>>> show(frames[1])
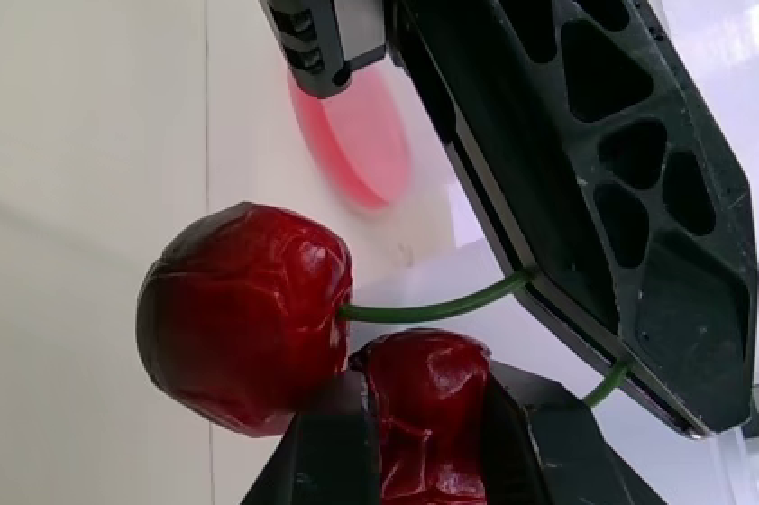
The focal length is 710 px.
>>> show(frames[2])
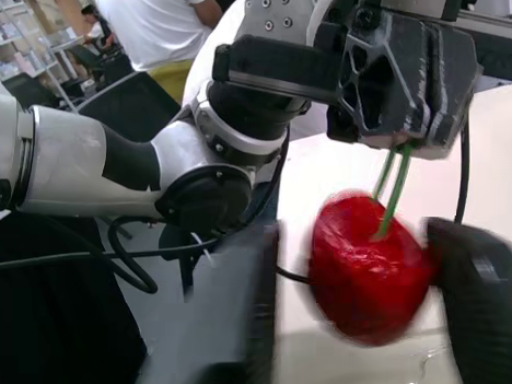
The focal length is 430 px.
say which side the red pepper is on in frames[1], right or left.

Left

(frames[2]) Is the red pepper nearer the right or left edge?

Right

